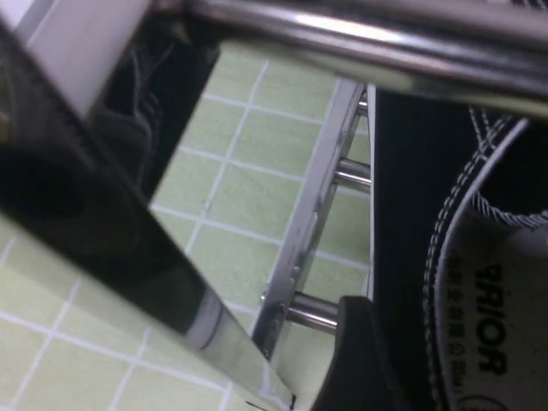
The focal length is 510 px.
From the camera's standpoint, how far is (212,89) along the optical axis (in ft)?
1.085

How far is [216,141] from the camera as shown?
1.029 ft

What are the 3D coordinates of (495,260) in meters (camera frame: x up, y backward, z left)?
(-0.018, -0.168, -0.072)

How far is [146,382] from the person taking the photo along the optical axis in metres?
0.253

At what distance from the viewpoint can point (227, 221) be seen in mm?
289

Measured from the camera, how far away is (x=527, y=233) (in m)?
0.150

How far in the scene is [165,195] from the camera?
29.9cm

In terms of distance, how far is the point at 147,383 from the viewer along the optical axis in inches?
9.94

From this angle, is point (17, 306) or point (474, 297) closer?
point (474, 297)

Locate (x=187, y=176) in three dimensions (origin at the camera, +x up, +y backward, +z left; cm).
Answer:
(1.7, -30.4, 5.1)

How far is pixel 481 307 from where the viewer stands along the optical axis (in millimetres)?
165

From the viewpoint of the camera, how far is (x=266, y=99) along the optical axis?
0.325 meters

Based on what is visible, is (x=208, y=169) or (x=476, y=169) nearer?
(x=476, y=169)

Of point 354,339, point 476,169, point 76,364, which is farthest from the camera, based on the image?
point 76,364

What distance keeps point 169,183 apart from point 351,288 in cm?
12.1

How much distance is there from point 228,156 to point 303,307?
135 millimetres

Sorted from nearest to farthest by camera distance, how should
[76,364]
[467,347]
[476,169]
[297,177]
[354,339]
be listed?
[354,339], [476,169], [467,347], [76,364], [297,177]

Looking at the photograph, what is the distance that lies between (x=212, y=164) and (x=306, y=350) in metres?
0.122

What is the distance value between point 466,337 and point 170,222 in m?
0.179

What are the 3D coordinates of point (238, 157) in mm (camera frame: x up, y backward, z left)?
(29, -307, 21)

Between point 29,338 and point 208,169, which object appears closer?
point 29,338

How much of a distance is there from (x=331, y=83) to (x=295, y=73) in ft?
0.079

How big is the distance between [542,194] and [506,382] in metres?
0.060
